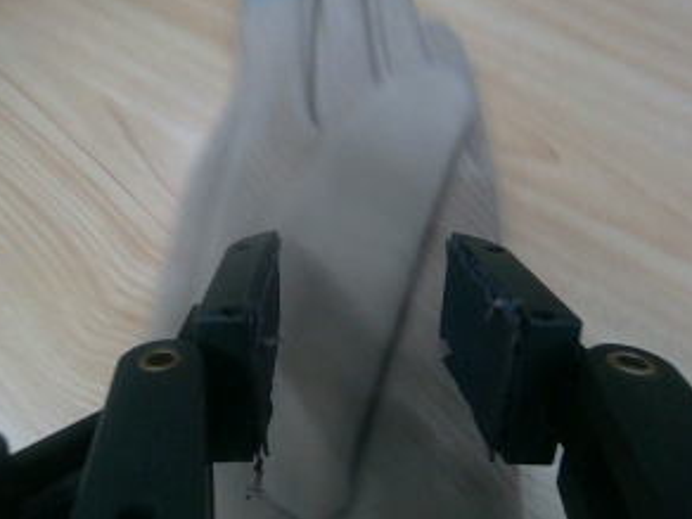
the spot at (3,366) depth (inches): 4.8
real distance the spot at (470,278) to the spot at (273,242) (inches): 1.4
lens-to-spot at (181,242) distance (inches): 5.4
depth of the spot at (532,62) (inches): 6.6
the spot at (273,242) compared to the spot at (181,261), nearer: spot at (273,242)
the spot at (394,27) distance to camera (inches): 6.7
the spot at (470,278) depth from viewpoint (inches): 3.6
